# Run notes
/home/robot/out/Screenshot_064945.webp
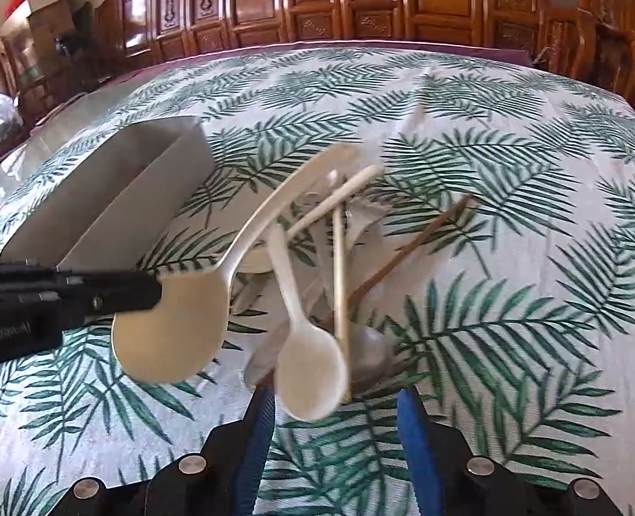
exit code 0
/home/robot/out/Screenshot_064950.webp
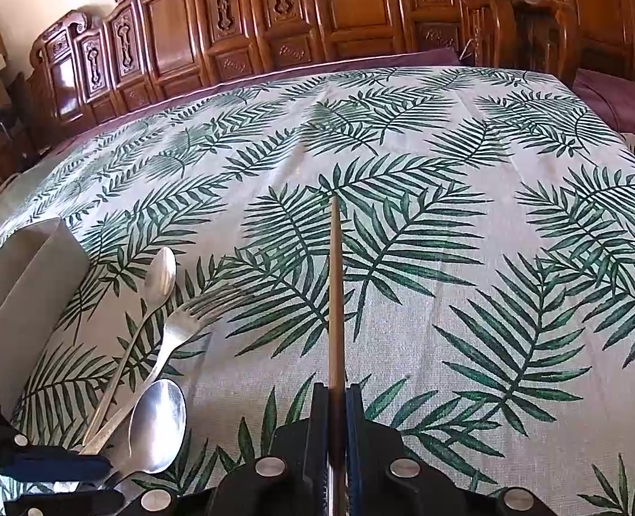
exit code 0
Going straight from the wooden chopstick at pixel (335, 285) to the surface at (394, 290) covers 5.1 cm.
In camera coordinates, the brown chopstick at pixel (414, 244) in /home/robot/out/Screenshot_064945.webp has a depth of 23.0 cm.
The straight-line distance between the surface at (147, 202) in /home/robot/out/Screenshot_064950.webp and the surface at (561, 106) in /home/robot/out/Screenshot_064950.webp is 49.8 cm.
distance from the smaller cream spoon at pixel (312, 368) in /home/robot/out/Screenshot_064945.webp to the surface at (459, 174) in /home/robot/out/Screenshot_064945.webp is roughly 21.3 cm
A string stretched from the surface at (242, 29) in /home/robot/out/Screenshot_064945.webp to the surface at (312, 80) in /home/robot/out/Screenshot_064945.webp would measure 108.8 cm.
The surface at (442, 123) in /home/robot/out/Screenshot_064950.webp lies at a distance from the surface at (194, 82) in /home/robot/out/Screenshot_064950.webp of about 121.3 cm.
